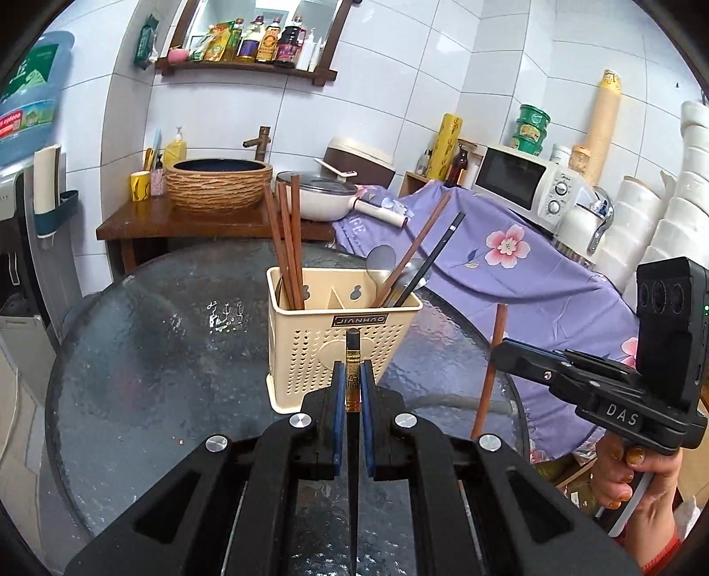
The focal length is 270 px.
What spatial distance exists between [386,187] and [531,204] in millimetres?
591

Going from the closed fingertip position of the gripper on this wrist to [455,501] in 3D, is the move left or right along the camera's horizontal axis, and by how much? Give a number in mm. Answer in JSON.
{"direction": "right", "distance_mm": 23}

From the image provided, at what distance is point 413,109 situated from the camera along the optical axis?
1088 millimetres

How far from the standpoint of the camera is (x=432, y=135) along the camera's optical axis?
1208 millimetres

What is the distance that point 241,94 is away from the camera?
0.81 meters

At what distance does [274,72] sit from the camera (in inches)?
30.17

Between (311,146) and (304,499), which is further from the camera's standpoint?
(311,146)

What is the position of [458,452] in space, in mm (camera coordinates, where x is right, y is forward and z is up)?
(32, 69, -47)

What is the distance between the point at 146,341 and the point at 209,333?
103 millimetres

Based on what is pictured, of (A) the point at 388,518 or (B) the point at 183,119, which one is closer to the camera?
(A) the point at 388,518

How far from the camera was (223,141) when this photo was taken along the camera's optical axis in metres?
0.90

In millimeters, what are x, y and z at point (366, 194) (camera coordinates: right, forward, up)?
(45, 916, 367)

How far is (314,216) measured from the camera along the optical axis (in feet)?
2.71

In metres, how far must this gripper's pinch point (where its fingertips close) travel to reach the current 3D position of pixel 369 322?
0.11

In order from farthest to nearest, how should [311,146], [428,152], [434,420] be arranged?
[428,152], [311,146], [434,420]

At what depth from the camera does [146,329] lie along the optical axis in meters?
0.32

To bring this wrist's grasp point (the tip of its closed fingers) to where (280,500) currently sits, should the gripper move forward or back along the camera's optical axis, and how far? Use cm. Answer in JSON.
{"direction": "back", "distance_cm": 8.2}

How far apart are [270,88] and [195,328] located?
1035mm

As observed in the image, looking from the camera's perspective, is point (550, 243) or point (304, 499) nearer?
point (304, 499)

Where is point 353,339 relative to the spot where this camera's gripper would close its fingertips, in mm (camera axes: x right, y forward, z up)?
(0, 5, 14)

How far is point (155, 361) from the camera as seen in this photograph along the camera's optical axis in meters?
0.29

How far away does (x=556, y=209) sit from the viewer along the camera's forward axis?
2.241 feet

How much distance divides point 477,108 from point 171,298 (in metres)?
1.47

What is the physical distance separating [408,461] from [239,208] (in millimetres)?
851

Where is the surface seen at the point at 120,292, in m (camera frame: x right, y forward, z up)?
(-0.430, 0.362, 0.011)

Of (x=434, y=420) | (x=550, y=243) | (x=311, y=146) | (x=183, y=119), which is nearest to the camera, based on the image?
(x=434, y=420)

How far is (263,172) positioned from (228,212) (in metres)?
0.17
